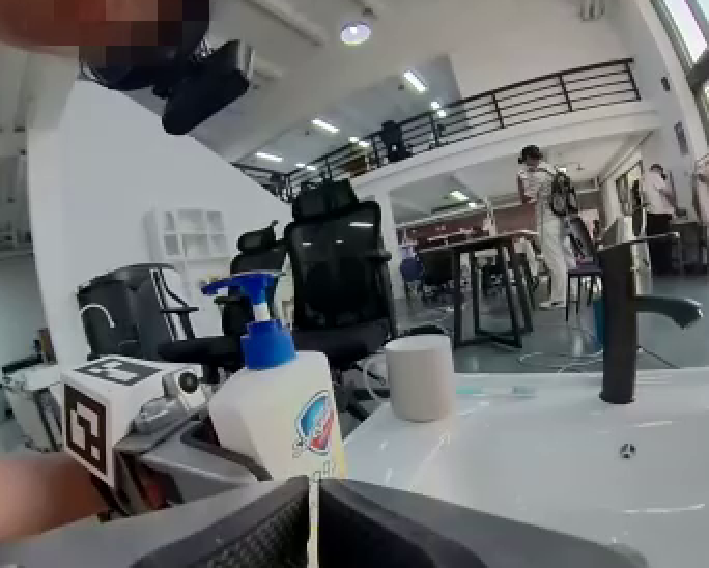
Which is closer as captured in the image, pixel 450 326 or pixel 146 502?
pixel 146 502

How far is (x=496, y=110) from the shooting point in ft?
17.36

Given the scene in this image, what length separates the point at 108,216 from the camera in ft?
9.11

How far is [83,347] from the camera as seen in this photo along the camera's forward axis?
72.14 inches

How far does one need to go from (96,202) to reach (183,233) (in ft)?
3.52

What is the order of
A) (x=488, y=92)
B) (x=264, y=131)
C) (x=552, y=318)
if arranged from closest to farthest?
(x=552, y=318) → (x=488, y=92) → (x=264, y=131)

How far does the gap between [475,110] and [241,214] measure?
484.2 cm

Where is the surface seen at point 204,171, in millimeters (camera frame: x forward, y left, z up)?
(3923, 2018, 1602)

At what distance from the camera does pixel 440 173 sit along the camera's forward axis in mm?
5919

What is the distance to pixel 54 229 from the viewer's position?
1.78 meters

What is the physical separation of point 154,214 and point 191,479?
389.5cm

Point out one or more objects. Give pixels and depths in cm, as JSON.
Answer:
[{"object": "pale cup", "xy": [421, 378], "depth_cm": 36.3}, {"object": "bottle", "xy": [276, 399], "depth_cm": 15.0}]

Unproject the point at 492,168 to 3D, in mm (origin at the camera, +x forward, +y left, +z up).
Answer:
(5959, -2740, 2304)

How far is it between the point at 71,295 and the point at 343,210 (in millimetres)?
2150

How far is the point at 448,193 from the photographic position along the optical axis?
728.0 cm

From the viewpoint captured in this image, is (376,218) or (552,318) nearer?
(376,218)

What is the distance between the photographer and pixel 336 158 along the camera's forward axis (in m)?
7.76

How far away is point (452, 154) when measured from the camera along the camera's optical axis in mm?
5681
